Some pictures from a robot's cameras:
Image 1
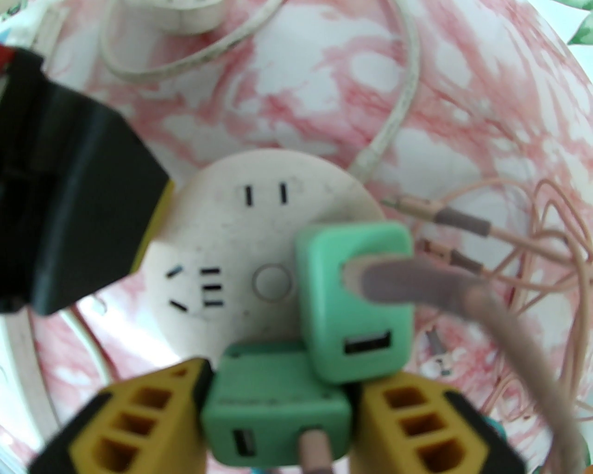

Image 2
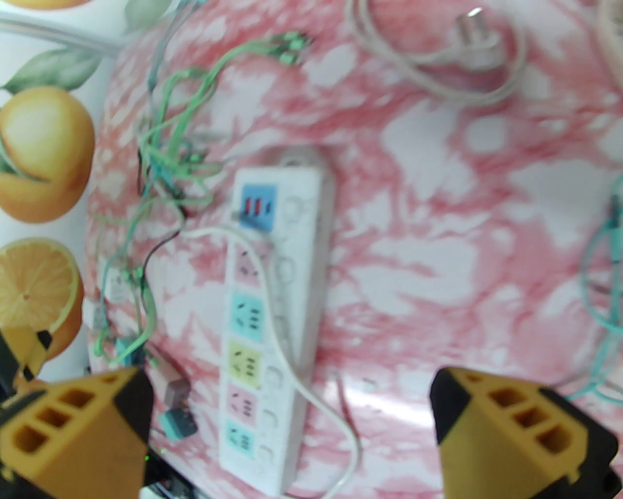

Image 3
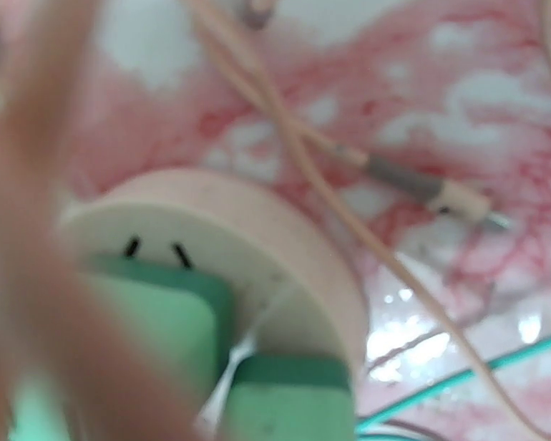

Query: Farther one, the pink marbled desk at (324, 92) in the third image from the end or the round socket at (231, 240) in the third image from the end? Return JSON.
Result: {"answer": "pink marbled desk"}
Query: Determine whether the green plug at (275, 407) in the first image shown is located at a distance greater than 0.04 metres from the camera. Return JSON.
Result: {"answer": true}
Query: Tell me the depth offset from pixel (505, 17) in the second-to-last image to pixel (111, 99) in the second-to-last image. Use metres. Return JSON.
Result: {"answer_m": 0.340}
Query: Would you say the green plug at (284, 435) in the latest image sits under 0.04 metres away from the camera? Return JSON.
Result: {"answer": false}
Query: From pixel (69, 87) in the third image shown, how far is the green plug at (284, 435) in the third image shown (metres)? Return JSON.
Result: {"answer_m": 0.114}
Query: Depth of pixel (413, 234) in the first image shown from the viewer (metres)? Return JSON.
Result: {"answer_m": 0.145}
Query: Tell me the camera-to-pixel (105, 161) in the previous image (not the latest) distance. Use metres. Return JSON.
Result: {"answer_m": 0.482}
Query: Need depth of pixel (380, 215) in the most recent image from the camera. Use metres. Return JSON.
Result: {"answer_m": 0.121}
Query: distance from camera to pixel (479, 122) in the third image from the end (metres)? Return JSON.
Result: {"answer_m": 0.146}
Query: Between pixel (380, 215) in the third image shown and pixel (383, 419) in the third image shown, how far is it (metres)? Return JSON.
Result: {"answer_m": 0.068}
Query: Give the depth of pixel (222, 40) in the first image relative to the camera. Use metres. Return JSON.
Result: {"answer_m": 0.139}
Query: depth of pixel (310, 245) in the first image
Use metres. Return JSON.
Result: {"answer_m": 0.072}
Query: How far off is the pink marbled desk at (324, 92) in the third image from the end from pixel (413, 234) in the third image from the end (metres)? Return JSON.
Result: {"answer_m": 0.084}
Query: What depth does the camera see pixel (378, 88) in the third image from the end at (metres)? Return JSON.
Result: {"answer_m": 0.143}
